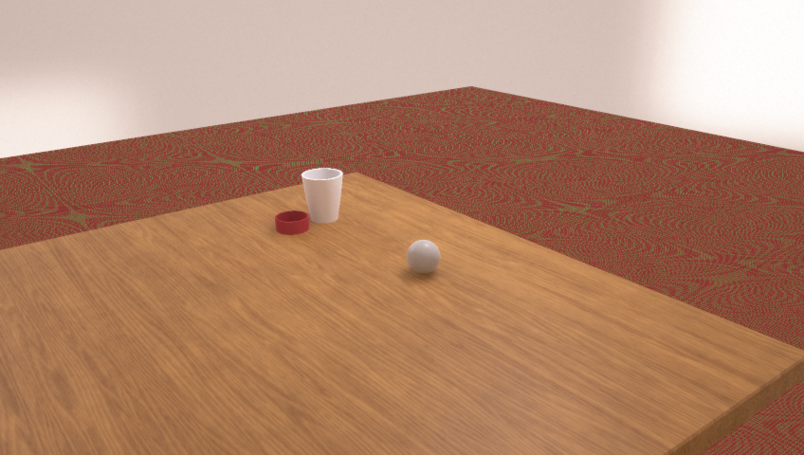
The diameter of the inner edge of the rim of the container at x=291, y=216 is 4.6 centimeters.
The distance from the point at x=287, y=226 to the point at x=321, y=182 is 8.1 centimeters.
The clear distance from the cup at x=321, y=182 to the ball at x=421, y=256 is 19.8 centimeters.
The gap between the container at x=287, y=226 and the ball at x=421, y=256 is 19.9 centimeters.
